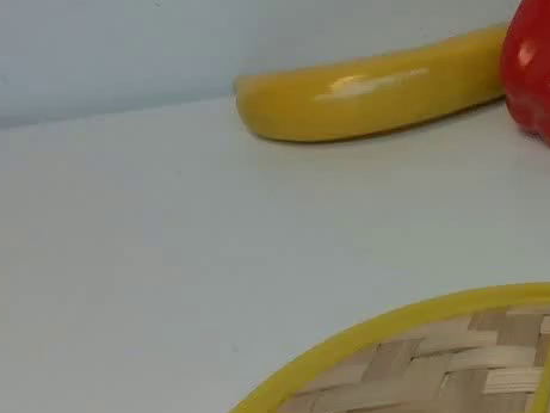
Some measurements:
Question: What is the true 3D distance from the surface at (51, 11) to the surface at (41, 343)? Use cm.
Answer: It's about 20.1 cm.

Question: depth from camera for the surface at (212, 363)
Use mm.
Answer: 390 mm, roughly.

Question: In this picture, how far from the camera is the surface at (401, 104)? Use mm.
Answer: It's roughly 492 mm from the lens.

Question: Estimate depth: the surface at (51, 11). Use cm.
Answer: The depth is 55.8 cm.

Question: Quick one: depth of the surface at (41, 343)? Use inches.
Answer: The surface at (41, 343) sits about 16.7 in away.

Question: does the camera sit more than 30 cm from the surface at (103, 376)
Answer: Yes.

